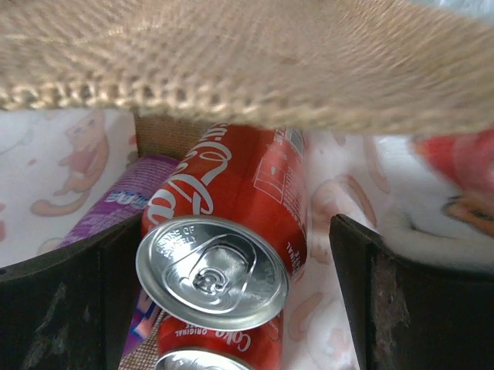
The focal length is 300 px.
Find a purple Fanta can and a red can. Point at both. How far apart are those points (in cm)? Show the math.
Purple Fanta can: at (127, 196), depth ≈ 15.1 cm
Red can: at (186, 346), depth ≈ 13.2 cm
Difference in the image plane ≈ 7.3 cm
Depth difference = 15.1 − 13.2 = 1.9 cm
Straight-line distance = √(difference in the image plane² + depth difference²) = √(7.3² + 1.9²) = 7.5 cm
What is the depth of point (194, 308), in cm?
11.3
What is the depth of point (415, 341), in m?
0.07
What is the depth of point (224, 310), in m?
0.11
